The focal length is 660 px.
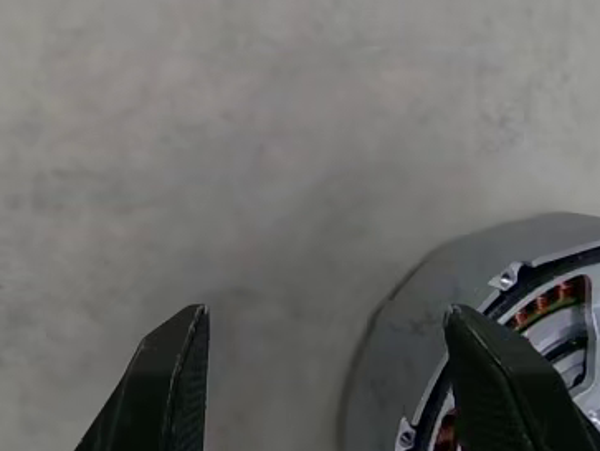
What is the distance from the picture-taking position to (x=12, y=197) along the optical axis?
0.345ft

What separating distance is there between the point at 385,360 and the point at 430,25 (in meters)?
0.071

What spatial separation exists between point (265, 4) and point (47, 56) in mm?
42

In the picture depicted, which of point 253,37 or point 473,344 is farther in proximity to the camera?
point 253,37

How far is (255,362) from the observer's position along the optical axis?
130 millimetres

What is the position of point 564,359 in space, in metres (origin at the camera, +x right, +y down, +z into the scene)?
(0.054, 0.027, 0.136)

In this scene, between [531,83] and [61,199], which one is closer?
[61,199]

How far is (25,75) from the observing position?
104 mm

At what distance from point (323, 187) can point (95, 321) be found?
5.2 centimetres

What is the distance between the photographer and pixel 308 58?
0.128 metres

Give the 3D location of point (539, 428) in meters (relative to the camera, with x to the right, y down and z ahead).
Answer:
(0.026, 0.022, 0.072)

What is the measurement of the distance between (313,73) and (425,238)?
4.5cm

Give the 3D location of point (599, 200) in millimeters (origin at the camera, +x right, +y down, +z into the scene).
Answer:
(75, -6, 169)

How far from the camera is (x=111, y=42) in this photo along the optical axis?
0.110m

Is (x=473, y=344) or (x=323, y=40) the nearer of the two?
(x=473, y=344)

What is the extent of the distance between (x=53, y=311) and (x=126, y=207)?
0.072 ft

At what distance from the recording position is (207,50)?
0.118 metres

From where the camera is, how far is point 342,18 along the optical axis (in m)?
0.131

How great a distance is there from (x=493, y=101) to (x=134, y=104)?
0.082 metres

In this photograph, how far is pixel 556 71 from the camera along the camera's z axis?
158 mm

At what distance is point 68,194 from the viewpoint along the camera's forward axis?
109 mm
